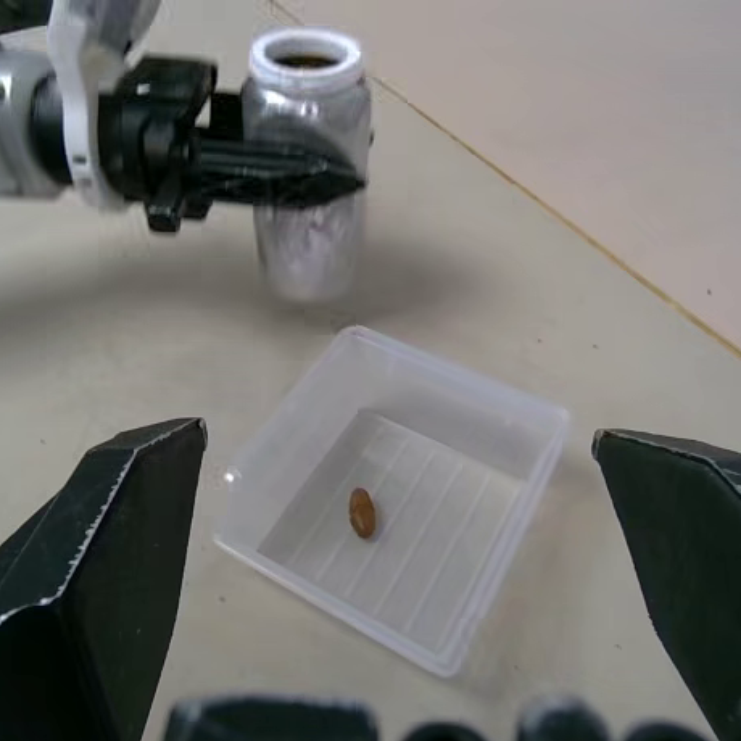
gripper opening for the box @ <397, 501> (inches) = 4.4
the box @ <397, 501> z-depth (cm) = 27.1
